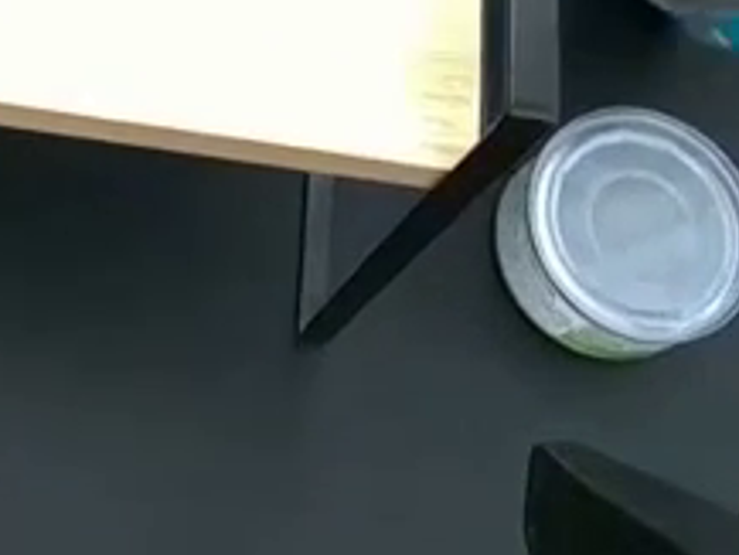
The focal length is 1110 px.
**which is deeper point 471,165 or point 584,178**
point 584,178

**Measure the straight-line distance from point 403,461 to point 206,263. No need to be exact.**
97 mm

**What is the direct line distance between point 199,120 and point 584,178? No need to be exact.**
202 mm

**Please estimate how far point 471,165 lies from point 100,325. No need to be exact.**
168 mm

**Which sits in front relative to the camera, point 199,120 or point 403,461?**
point 199,120

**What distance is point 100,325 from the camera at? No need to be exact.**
371 mm

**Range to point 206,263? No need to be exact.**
389 mm

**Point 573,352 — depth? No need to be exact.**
425 mm

